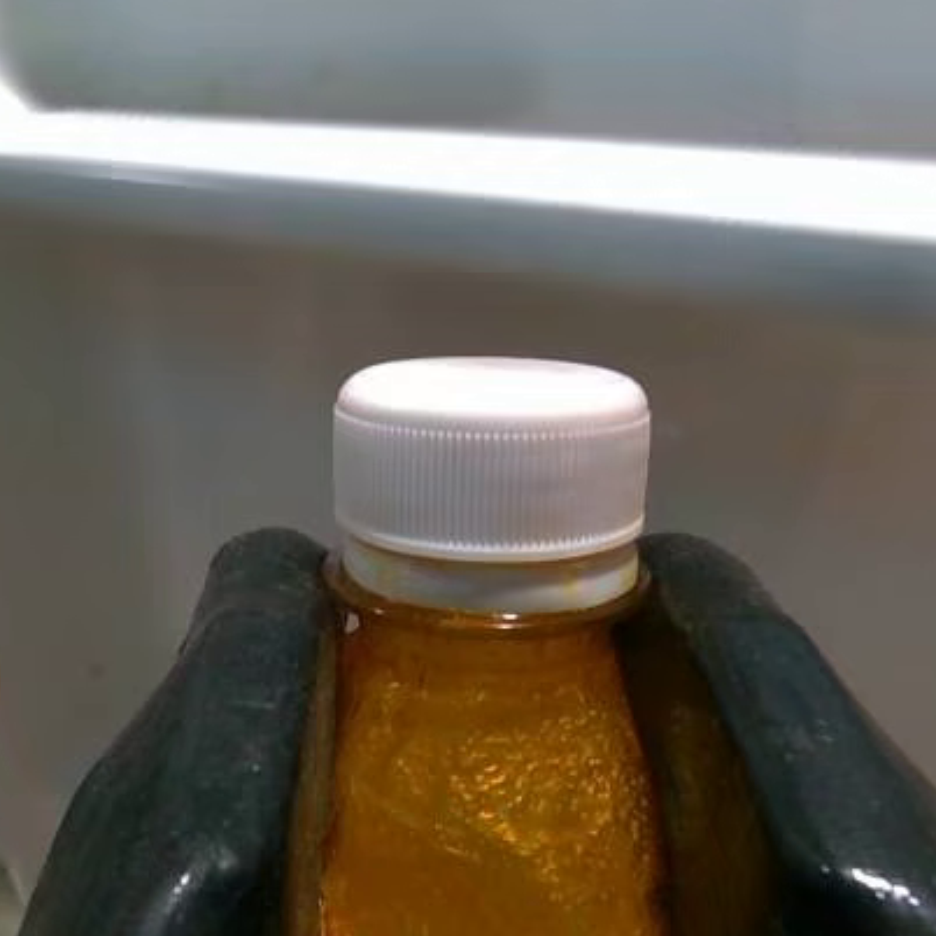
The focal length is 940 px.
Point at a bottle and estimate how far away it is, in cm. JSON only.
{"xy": [478, 883], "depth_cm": 7.7}
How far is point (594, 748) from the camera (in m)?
0.080
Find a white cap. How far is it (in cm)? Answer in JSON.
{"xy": [487, 459], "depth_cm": 7.2}
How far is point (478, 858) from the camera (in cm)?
7.7
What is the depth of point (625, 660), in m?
0.087
